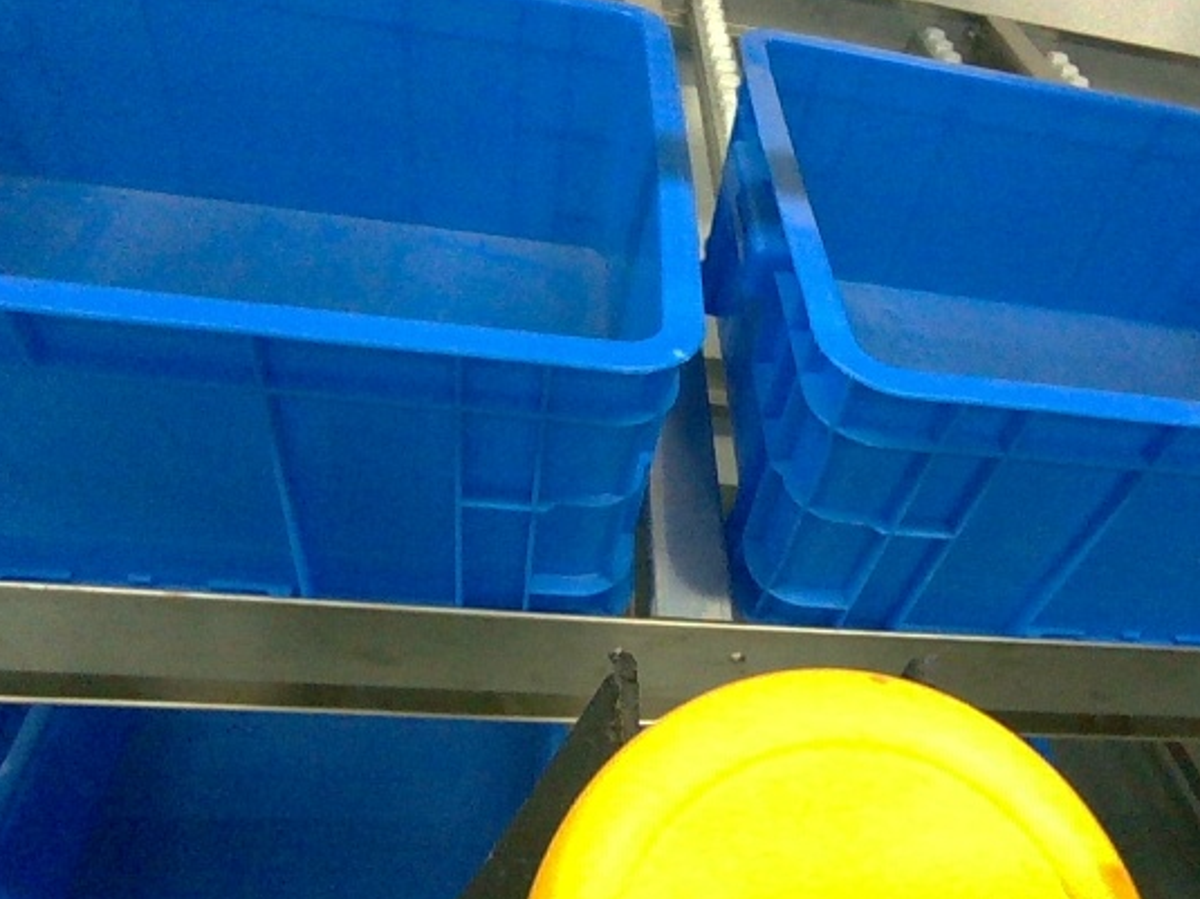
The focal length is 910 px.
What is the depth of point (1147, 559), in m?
0.40
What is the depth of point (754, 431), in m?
0.43
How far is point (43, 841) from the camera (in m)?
0.70
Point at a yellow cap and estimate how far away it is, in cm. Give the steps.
Position in the image: (837, 846)
Opposite edges: (552, 845), (1111, 845)
Size in the image = 1111 − 552 = 559 px
Real size ≈ 4.2 cm
Depth = focal length × real size / size in the image = 910 × 4.2 / 559 = 6.8 cm
